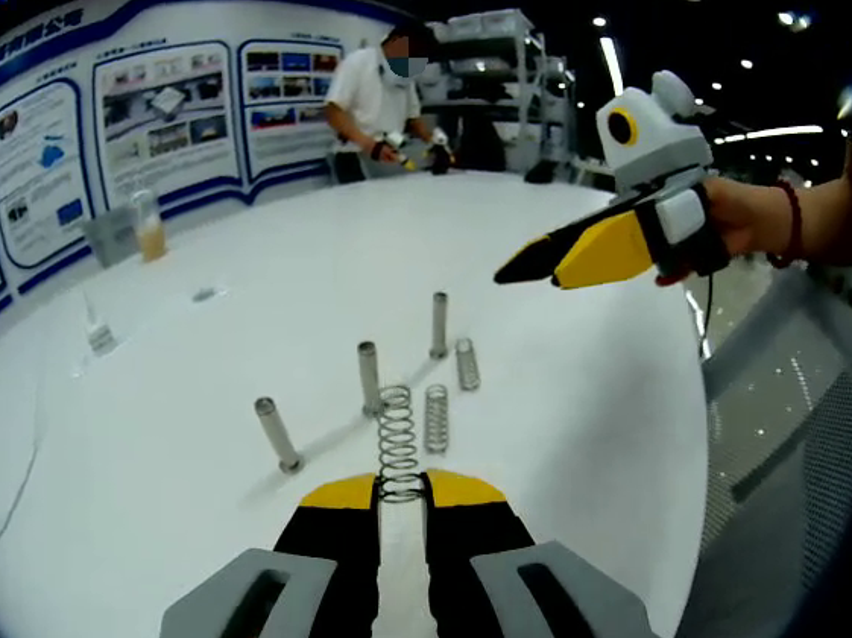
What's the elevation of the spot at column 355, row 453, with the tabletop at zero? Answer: Roughly 0 mm.
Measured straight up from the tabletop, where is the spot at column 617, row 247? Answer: Roughly 137 mm.
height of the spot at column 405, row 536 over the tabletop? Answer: Roughly 0 mm.
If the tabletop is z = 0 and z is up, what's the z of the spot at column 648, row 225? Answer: Roughly 150 mm.
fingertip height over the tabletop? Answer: Roughly 65 mm.
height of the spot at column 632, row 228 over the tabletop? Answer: Roughly 147 mm.
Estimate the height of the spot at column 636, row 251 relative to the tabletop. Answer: Roughly 137 mm.
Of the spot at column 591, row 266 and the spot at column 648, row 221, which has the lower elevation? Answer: The spot at column 591, row 266.
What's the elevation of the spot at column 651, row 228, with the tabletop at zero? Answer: Roughly 148 mm.
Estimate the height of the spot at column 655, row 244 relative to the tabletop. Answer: Roughly 142 mm.
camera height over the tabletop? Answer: Roughly 176 mm.
